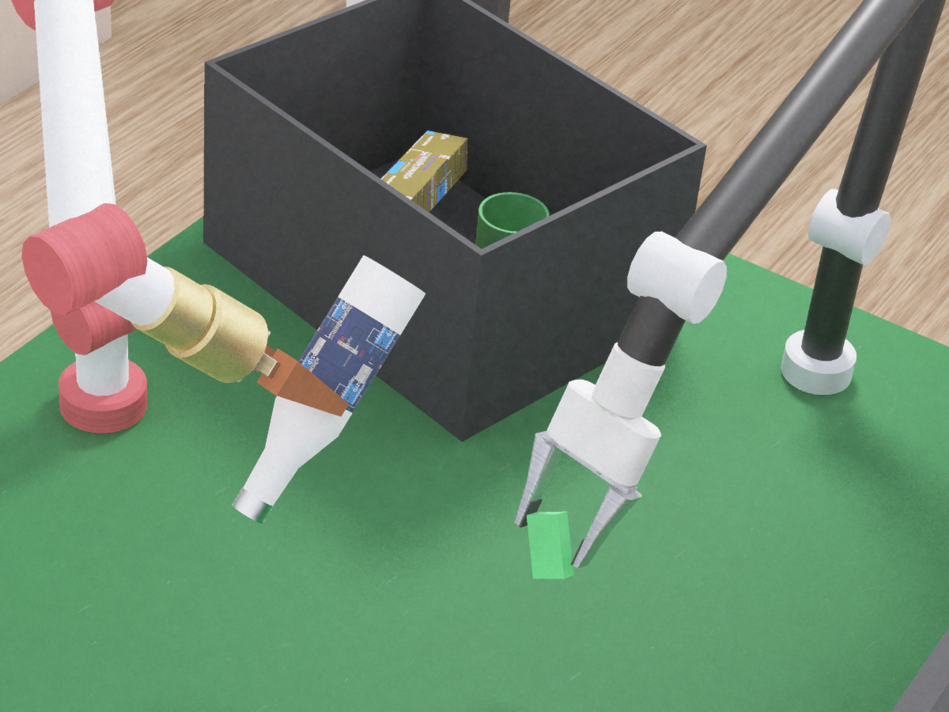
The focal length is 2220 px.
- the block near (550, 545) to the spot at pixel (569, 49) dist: 228 cm
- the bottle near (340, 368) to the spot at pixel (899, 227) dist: 203 cm
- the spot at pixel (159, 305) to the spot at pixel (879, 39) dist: 67 cm
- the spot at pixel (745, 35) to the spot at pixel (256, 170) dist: 206 cm
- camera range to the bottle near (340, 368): 180 cm
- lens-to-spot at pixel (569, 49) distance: 400 cm
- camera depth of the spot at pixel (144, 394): 209 cm
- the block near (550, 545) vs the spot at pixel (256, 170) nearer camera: The block near (550, 545)
